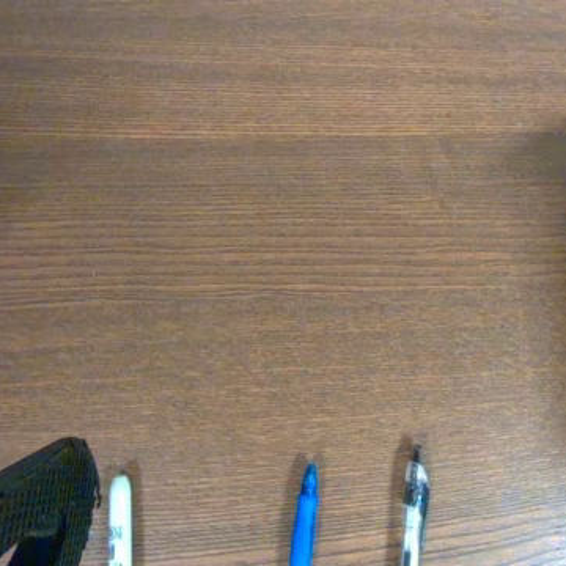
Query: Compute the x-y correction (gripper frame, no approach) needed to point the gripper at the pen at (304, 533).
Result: left by 26 millimeters, then down by 171 millimeters
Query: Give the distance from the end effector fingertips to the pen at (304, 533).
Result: 209 millimeters
